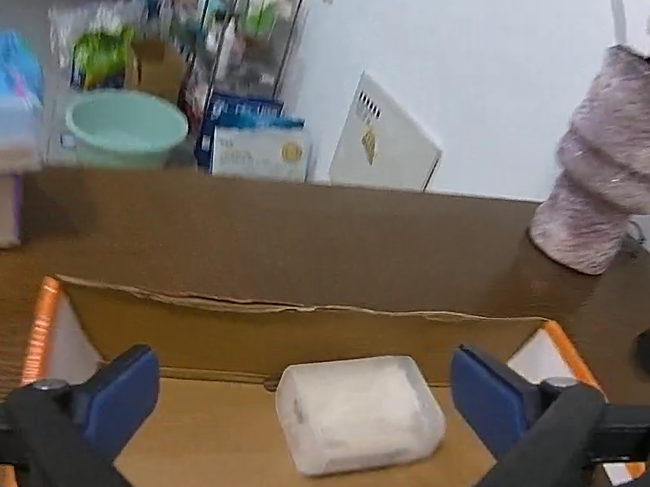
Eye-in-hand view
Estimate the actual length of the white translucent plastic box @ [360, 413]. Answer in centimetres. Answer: Approx. 9.4 centimetres
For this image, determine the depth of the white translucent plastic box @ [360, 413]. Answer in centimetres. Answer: Approx. 31.5 centimetres
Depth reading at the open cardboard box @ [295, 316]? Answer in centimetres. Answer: Approx. 33.5 centimetres
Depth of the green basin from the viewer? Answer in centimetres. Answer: Approx. 189.2 centimetres
